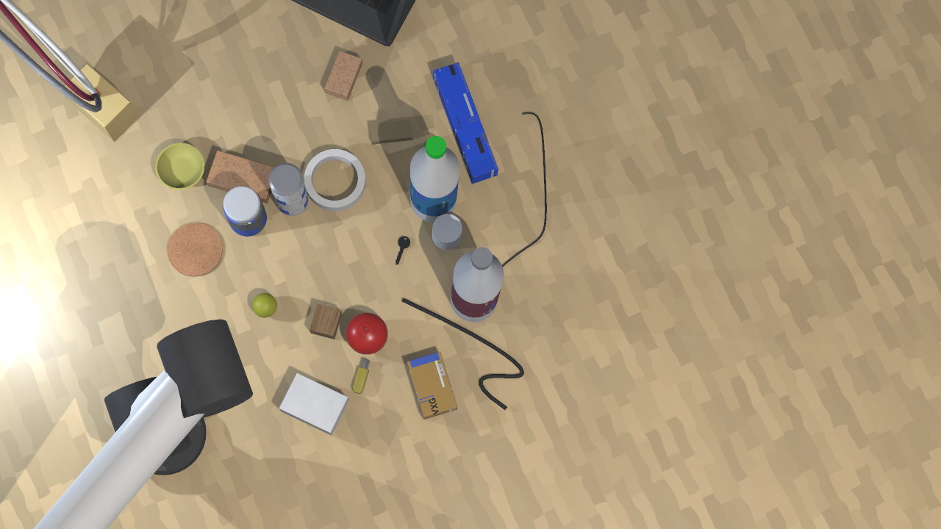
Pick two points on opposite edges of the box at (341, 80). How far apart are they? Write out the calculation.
Real span ≈ 7.7 cm
Edge pixels: (335, 96), (351, 55)
Span in pixels = √((351 - 335)² + (96 - 55)²) = 44 px
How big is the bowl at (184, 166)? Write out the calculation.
Real span ≈ 7.8 cm
Edge pixels: (155, 166), (204, 166)
Span in pixels = 204 - 155 = 49 px
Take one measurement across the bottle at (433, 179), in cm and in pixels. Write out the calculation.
Real span ≈ 7.3 cm
Edge pixels: (410, 179), (458, 179)
Span in pixels = 458 - 410 = 48 px
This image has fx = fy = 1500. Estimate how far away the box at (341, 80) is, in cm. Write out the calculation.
Depth = focal length · real span / span in pixels = 1500 · 7.7 / 44 = 262.5 cm
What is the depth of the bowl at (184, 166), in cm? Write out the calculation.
Depth = focal length · real span / span in pixels = 1500 · 7.8 / 49 = 238.8 cm
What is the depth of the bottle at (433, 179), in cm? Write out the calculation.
Depth = focal length · real span / span in pixels = 1500 · 7.3 / 48 = 228.1 cm
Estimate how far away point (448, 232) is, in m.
2.413
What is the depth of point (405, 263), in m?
2.450
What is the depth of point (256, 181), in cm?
244.2
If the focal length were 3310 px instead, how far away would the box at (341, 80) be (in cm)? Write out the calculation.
Depth = focal length · real span / span in pixels = 3310 · 7.7 / 44 = 579.2 cm
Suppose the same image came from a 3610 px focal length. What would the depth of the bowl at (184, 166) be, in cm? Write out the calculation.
Depth = focal length · real span / span in pixels = 3610 · 7.8 / 49 = 574.7 cm
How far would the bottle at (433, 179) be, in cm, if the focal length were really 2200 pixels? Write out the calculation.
Depth = focal length · real span / span in pixels = 2200 · 7.3 / 48 = 334.6 cm
